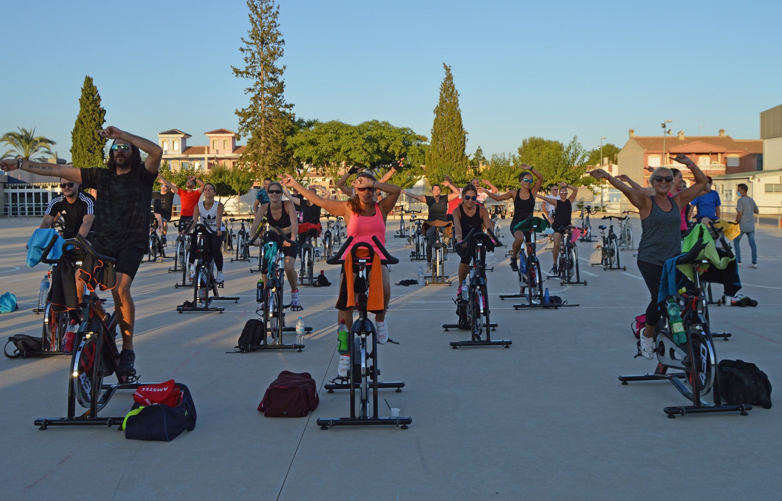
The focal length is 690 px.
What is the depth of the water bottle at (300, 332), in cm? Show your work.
Edge pixels: (300, 316), (300, 345)
Actual size ~ 33.6 cm
Apparent size = 345 - 316 = 29 px
Distance from the camera = focal length * actual size / apparent size = 690 * 33.6 / 29 = 799.4 cm
